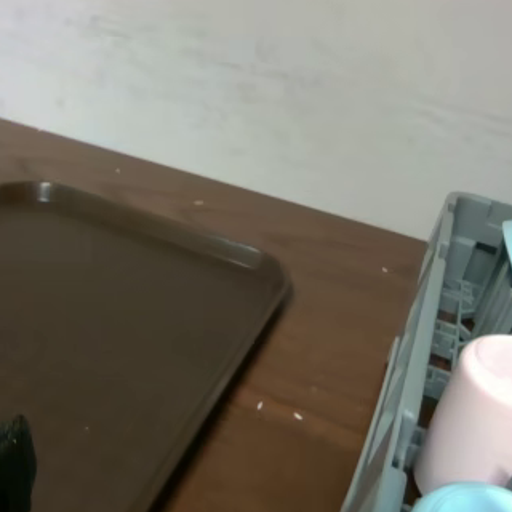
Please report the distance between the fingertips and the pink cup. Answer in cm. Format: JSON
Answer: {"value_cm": 16.7}
